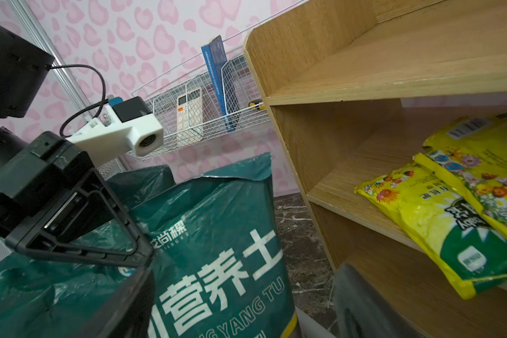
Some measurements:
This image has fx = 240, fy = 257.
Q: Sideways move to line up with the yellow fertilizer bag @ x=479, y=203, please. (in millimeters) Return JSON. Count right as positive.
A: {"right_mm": 189}
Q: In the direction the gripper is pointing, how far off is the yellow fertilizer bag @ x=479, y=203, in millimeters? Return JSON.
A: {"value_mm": 90}
